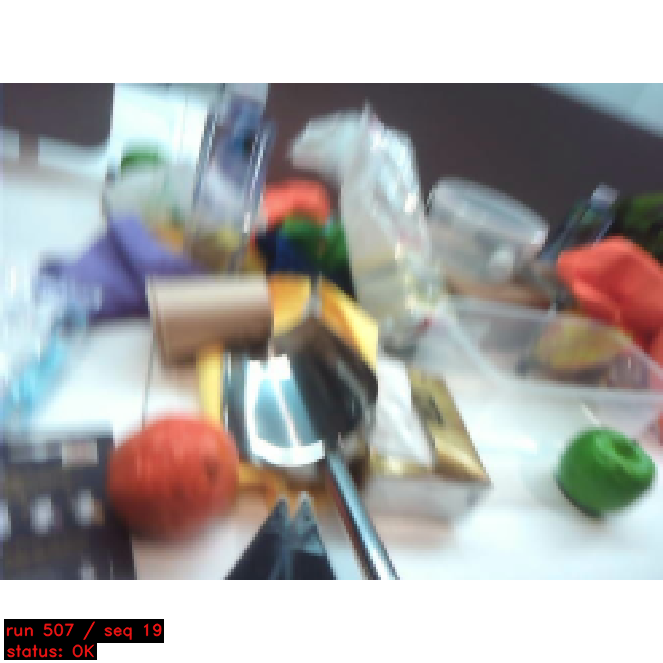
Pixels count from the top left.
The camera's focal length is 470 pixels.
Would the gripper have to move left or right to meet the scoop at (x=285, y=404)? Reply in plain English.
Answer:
That's left.
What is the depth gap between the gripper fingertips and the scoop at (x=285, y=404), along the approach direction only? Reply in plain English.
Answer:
Approximately 21.9 cm.
